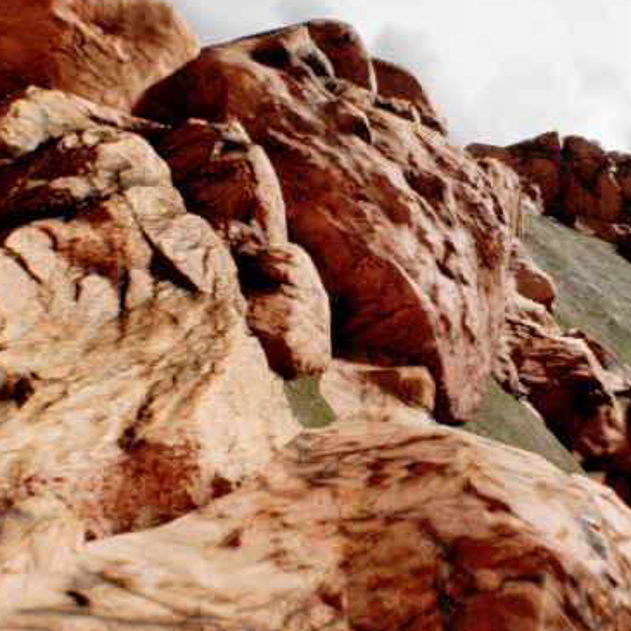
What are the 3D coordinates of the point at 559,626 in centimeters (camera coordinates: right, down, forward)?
(179, 227, 394)

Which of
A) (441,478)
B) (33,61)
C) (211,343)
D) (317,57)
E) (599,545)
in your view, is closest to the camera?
(599,545)

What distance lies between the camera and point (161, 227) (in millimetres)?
8025

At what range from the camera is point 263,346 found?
26.5 feet

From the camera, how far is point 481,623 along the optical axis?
406cm

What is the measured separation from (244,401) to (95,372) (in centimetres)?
164

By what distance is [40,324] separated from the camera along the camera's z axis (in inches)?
250

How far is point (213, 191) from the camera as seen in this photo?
955 cm

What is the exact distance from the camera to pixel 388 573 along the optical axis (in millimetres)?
4689

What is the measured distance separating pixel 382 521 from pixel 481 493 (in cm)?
95

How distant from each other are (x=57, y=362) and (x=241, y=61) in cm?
819

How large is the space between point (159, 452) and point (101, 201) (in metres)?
3.62

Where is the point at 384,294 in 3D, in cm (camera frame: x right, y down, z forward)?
(131, -40, 1006)

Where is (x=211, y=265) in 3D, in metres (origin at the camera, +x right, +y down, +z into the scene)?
(-1.46, -0.76, 8.46)

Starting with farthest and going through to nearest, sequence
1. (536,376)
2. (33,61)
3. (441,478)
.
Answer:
1. (536,376)
2. (33,61)
3. (441,478)

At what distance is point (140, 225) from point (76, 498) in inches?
152

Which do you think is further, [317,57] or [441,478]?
[317,57]

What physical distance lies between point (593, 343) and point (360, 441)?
17768 mm

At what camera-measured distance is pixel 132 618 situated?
4.22 meters

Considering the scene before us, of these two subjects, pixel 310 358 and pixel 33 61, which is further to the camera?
pixel 33 61

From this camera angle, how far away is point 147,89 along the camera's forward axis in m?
10.9

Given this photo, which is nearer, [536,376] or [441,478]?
[441,478]

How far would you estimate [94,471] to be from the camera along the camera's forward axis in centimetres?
511
